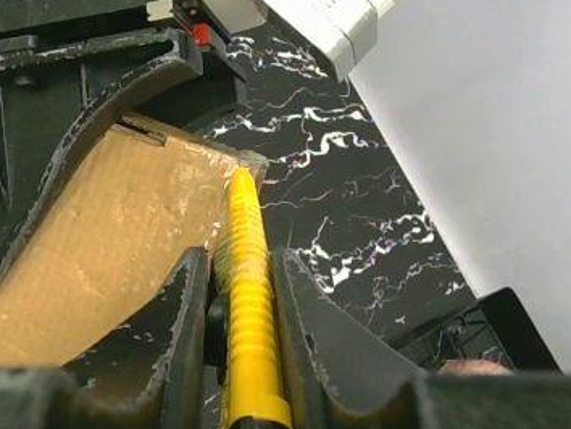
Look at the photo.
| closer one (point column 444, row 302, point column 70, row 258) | point column 70, row 258 |
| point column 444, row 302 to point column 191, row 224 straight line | 578 millimeters |
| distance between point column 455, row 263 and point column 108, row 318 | 622 millimeters |
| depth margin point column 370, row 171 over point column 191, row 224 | 561 millimeters |
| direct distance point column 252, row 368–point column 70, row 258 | 141 millimeters |
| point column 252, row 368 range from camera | 103 millimeters |
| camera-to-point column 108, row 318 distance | 225 millimeters |
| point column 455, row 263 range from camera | 786 millimeters |
